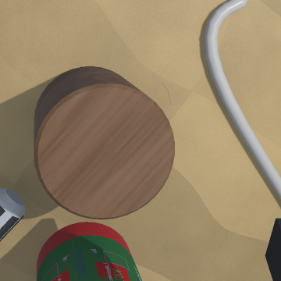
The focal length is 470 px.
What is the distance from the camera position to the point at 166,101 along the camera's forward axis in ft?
0.755

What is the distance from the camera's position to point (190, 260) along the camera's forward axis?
0.845 feet

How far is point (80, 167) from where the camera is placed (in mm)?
170

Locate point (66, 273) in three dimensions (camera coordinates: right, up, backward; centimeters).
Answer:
(-3.1, -5.6, -19.6)

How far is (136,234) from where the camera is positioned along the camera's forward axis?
9.68 inches

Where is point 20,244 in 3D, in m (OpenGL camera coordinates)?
(-0.061, -0.053, -0.233)

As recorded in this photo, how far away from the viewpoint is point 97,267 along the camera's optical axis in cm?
19.6

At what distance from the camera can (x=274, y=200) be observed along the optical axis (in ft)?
0.848

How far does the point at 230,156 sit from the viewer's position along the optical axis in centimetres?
24.6

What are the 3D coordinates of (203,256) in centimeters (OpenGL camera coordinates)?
(3.4, -6.4, -25.9)

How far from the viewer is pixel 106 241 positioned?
221mm

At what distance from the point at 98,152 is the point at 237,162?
0.102 m

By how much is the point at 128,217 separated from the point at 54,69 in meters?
0.086

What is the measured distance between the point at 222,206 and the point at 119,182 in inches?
3.74

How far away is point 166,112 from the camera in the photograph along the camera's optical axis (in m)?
0.232
